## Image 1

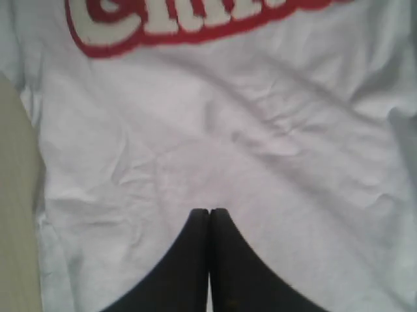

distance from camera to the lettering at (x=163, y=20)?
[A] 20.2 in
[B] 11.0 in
[B] 11.0 in
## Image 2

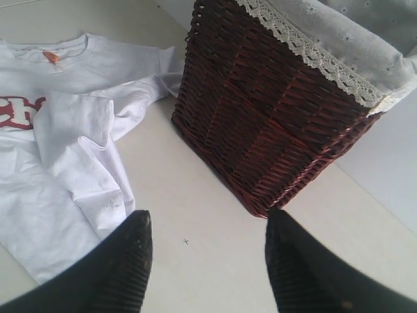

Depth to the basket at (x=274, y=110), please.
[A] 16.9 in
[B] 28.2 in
[A] 16.9 in
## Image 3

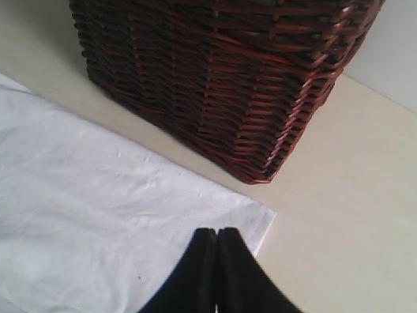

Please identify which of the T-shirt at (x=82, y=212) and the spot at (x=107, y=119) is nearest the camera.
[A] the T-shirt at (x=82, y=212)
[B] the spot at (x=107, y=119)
[A] the T-shirt at (x=82, y=212)
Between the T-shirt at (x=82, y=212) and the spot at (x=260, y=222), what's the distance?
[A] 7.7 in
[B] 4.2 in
[A] 7.7 in
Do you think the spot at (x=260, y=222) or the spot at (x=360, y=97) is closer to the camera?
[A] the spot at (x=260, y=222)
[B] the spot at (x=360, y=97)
[A] the spot at (x=260, y=222)
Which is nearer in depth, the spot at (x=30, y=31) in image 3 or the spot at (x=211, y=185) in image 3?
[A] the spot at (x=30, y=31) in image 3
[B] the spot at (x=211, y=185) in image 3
[B] the spot at (x=211, y=185) in image 3
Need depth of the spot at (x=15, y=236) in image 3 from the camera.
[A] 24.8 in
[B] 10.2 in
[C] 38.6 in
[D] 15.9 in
[D] 15.9 in
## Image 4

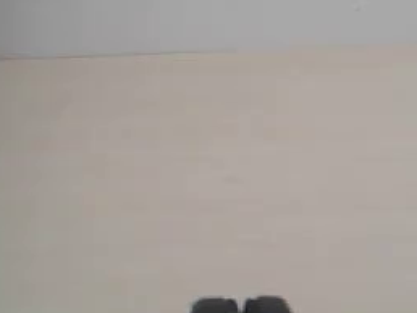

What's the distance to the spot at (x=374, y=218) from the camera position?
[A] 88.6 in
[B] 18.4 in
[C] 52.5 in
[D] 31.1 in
[B] 18.4 in
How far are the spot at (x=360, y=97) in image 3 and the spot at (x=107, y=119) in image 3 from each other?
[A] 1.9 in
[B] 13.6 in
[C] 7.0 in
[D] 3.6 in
[B] 13.6 in
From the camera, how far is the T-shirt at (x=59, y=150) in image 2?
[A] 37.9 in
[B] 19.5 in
[B] 19.5 in
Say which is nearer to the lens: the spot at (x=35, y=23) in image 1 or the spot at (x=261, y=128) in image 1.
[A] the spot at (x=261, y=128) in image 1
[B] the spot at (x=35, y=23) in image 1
[A] the spot at (x=261, y=128) in image 1
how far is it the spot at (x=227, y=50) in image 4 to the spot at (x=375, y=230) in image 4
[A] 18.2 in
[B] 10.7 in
[B] 10.7 in
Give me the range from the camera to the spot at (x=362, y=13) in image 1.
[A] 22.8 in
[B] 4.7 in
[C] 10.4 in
[C] 10.4 in
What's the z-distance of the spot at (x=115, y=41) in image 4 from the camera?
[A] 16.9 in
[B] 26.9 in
[B] 26.9 in
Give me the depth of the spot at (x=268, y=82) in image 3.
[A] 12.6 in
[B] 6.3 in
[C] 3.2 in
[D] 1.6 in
[A] 12.6 in
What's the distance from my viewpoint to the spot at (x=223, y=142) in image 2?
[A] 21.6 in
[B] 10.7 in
[A] 21.6 in
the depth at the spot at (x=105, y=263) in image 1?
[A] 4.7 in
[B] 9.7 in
[B] 9.7 in
